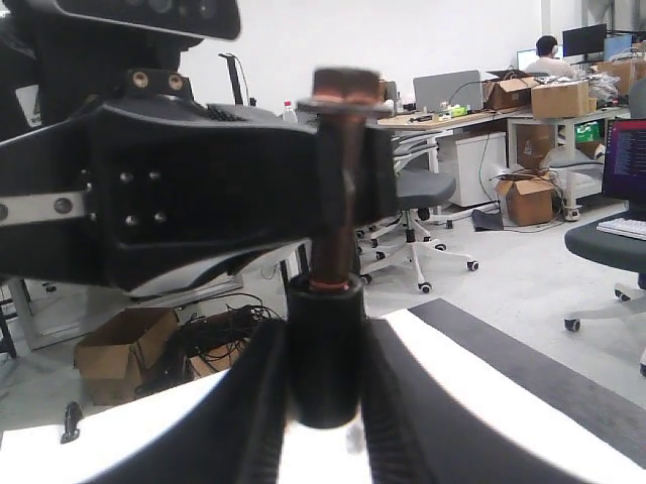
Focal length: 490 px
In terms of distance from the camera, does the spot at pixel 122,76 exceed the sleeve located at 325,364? yes
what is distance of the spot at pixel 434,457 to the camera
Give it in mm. approx. 66 mm
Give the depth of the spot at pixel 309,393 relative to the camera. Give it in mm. approx. 110 mm
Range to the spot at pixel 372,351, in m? approx. 0.100 m
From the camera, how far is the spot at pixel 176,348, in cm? approx. 194.3 cm
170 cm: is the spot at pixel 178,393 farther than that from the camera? no
